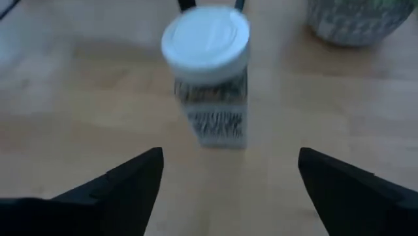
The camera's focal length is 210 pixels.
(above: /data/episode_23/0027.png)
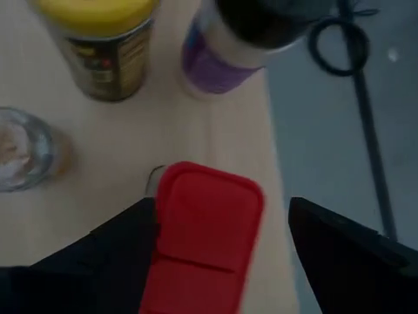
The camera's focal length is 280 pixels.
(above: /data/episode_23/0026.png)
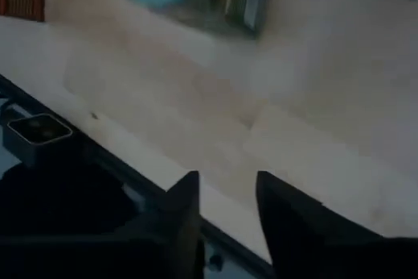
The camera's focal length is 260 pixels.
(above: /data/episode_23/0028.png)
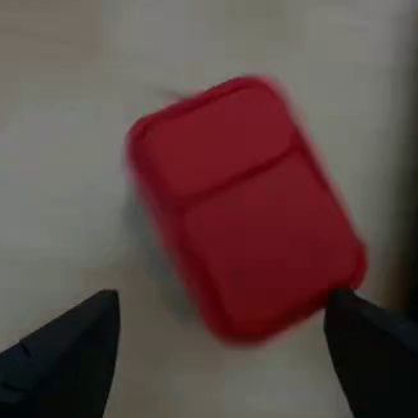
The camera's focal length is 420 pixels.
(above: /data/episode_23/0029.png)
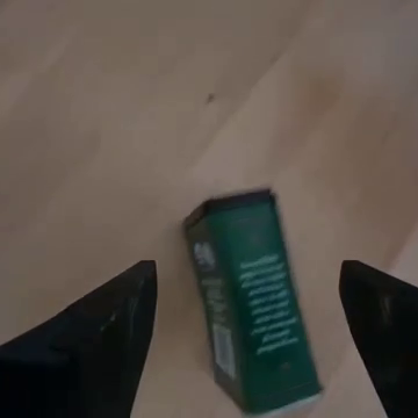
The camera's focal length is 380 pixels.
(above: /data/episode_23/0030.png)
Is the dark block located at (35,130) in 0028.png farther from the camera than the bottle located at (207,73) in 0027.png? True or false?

True.

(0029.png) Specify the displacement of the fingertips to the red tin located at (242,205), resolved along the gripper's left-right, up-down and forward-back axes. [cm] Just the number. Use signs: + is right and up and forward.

(0.5, 2.2, 1.5)

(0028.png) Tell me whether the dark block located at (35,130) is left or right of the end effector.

left

